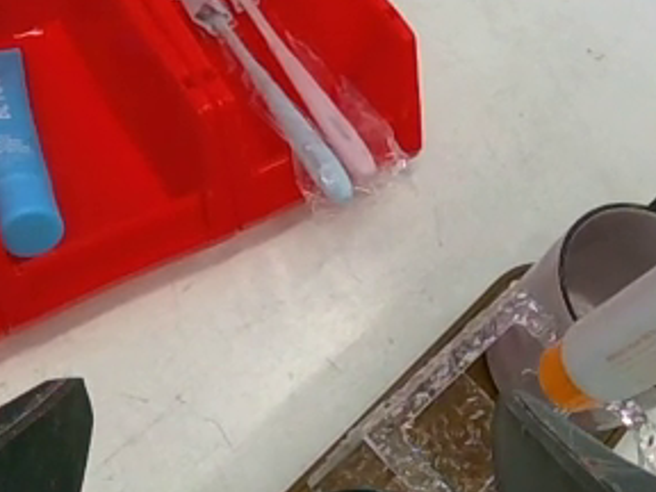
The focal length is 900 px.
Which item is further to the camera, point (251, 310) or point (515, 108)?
point (515, 108)

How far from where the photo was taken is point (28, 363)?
407 mm

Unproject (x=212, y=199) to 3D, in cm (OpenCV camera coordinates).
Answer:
(-5.4, -2.1, 42.2)

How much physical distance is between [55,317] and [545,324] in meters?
0.224

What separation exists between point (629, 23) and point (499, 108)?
14.5 cm

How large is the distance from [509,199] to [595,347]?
9.69 inches

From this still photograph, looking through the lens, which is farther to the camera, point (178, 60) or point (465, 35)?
point (465, 35)

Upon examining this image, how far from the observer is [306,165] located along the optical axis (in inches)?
16.83

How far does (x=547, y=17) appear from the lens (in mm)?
617

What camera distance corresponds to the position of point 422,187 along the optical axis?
518mm

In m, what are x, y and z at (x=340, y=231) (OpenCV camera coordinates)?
(0.007, -0.008, 0.489)

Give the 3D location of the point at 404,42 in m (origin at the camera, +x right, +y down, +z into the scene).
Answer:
(0.039, -0.103, 0.462)

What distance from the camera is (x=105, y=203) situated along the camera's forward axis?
1.485 feet

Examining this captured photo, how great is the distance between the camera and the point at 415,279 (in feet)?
1.599

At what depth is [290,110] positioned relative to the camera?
17.67 inches

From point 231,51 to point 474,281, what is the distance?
0.182m

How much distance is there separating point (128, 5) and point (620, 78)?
34.5 cm

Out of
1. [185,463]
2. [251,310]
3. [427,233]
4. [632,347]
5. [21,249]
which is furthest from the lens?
[427,233]

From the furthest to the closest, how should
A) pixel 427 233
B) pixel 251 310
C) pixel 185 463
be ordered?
pixel 427 233 → pixel 251 310 → pixel 185 463

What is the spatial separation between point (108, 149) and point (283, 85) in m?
0.097

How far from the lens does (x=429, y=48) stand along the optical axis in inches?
22.52

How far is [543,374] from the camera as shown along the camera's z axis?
1.069 feet
